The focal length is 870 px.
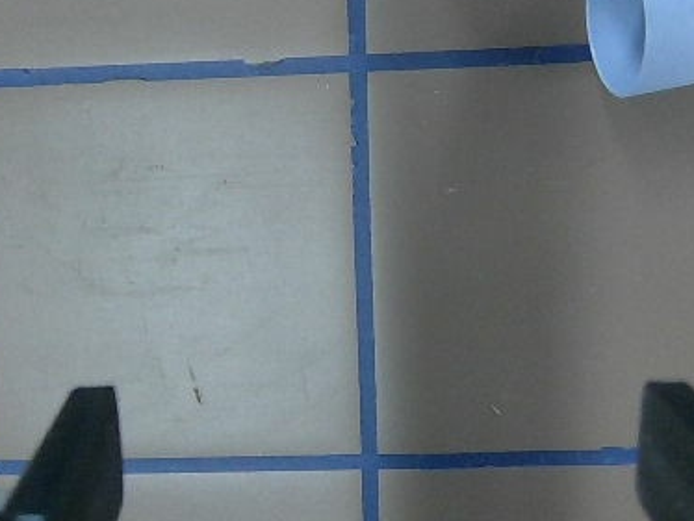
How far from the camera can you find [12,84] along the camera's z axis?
47.9cm

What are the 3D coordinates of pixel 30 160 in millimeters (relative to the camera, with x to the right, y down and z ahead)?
(-182, -57, 490)

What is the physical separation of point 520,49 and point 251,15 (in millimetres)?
148

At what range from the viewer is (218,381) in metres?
0.521

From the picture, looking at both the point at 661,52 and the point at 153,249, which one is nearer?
the point at 661,52

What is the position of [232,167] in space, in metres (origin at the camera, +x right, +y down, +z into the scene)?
(-0.065, -0.053, 0.489)

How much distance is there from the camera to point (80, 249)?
0.502 m

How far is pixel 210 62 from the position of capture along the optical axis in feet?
1.556

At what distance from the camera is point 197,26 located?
1.542 feet

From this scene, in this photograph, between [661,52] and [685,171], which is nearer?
[661,52]

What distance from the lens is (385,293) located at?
0.506 meters

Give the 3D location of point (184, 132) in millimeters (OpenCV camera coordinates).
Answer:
(-92, -72, 485)

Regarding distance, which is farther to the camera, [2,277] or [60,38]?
[2,277]

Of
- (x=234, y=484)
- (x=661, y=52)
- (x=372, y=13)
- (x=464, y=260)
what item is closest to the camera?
(x=661, y=52)

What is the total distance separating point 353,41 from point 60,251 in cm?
20.9

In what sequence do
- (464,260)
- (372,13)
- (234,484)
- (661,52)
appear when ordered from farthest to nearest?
(234,484)
(464,260)
(372,13)
(661,52)

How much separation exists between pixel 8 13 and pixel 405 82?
225 millimetres

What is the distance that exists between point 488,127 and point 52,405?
1.005 feet

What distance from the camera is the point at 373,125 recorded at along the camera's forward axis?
482 mm

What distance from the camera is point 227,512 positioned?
54.1 centimetres

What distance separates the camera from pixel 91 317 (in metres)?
0.513

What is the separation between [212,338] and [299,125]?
0.136 metres

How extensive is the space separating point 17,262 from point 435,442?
0.268 metres
